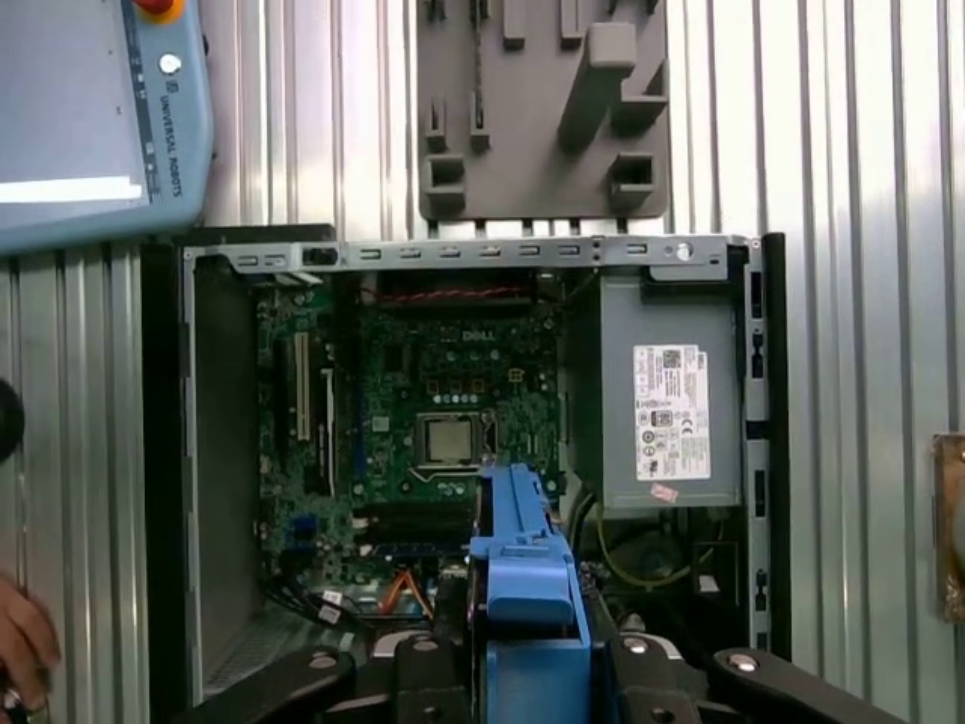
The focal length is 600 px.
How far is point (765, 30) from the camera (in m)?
0.50
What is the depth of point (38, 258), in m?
0.50
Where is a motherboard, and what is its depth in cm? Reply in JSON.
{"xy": [386, 400], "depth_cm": 48.4}
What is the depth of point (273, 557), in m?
0.48
